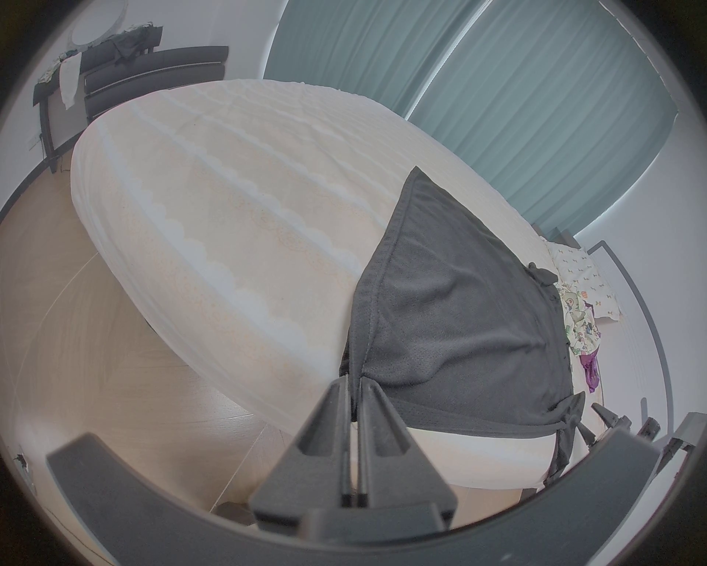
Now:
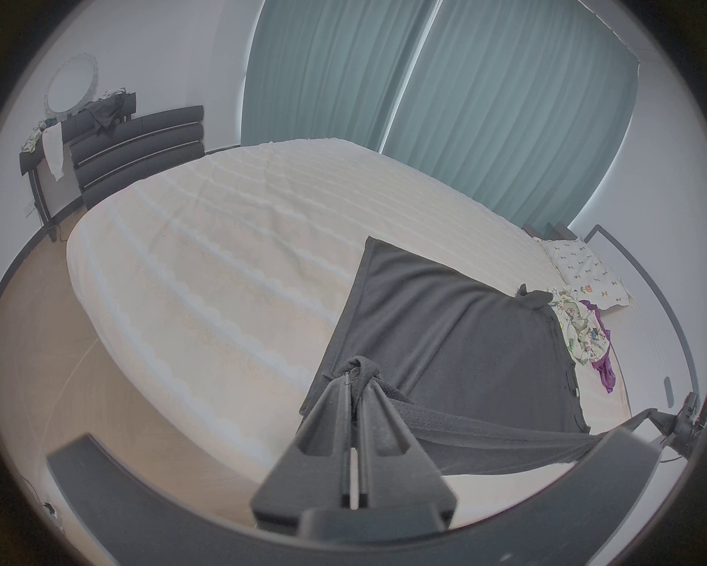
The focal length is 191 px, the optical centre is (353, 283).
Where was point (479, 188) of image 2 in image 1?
[496, 177]
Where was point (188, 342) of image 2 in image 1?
[213, 205]
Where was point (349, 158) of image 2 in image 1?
[379, 114]
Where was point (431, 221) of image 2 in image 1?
[456, 183]
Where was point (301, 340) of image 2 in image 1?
[348, 228]
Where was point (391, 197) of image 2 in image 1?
[421, 153]
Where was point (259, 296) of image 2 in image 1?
[302, 182]
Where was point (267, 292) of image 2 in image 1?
[311, 181]
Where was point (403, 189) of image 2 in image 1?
[429, 152]
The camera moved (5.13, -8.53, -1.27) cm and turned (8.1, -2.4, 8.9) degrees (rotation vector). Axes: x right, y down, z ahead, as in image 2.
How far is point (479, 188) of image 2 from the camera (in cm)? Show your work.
Match in image 1: (496, 177)
Lens distortion: too large to triangulate
Estimated depth ≈ 127.7 cm
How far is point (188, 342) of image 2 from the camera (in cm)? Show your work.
Match in image 1: (213, 205)
Lens distortion: too large to triangulate
Estimated depth ≈ 15.0 cm
